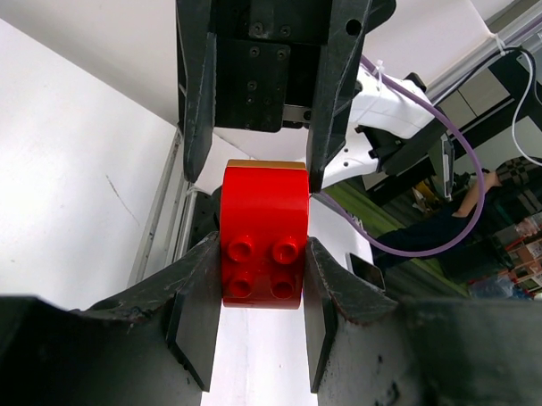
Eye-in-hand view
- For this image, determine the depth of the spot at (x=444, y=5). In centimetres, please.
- Around 60.4 centimetres
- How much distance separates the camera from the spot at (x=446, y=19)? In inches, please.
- Around 24.4 inches
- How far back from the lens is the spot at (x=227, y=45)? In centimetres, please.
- Around 18.0 centimetres
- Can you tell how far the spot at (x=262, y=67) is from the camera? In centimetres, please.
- Around 18.5 centimetres
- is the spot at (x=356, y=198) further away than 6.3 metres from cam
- No
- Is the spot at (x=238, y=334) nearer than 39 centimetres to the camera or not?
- No
